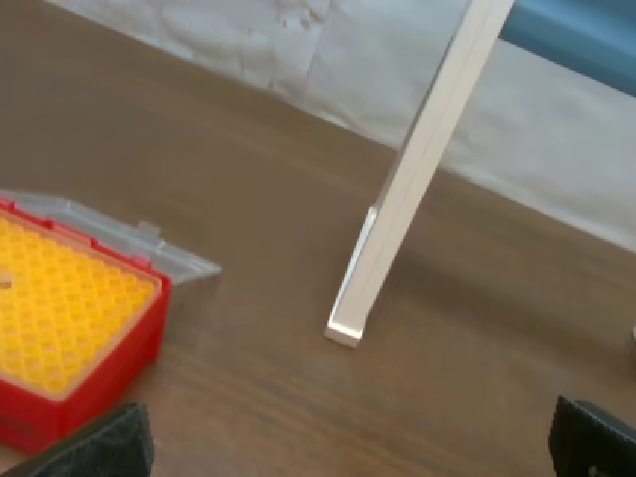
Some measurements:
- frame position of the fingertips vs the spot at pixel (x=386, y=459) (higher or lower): higher
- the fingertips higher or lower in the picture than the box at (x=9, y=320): lower
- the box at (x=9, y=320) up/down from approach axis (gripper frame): down by 55 mm
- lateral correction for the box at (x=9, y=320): left
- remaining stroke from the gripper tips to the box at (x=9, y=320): 103 mm
